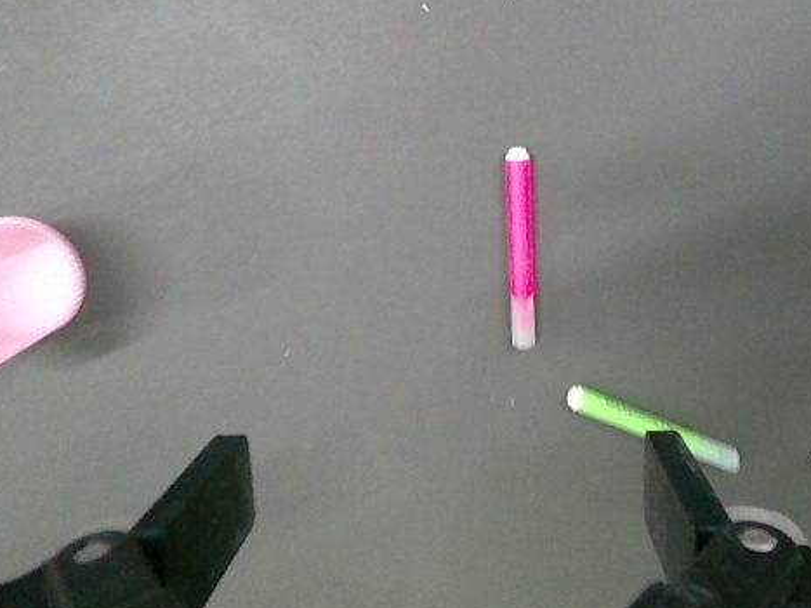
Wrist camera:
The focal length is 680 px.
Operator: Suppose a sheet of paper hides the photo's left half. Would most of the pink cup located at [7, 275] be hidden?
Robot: Yes
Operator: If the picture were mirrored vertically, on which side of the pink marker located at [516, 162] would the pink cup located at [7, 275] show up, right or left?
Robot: Left
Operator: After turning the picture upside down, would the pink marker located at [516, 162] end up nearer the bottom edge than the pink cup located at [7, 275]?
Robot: Yes
